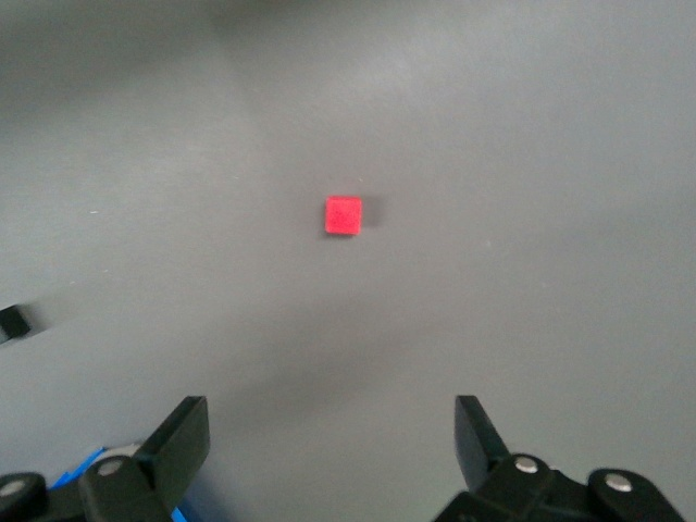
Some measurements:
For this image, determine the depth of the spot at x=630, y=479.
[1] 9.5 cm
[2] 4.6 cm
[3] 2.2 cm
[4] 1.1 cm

1

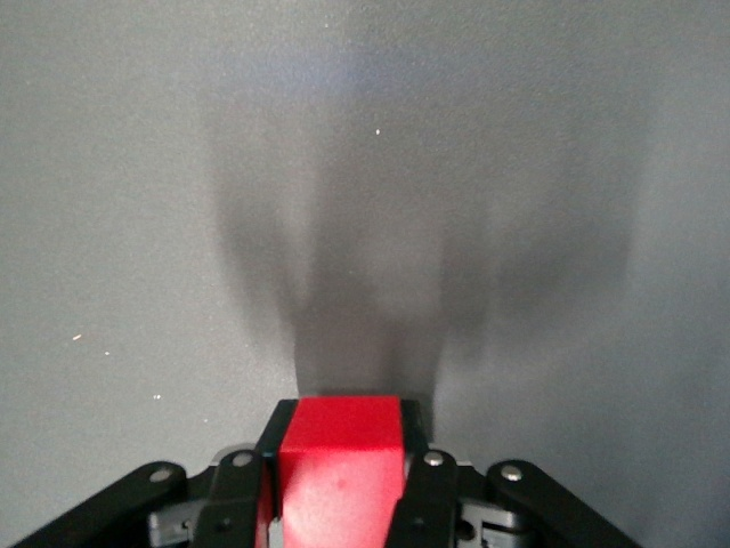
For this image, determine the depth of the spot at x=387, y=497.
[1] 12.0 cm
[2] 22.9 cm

1

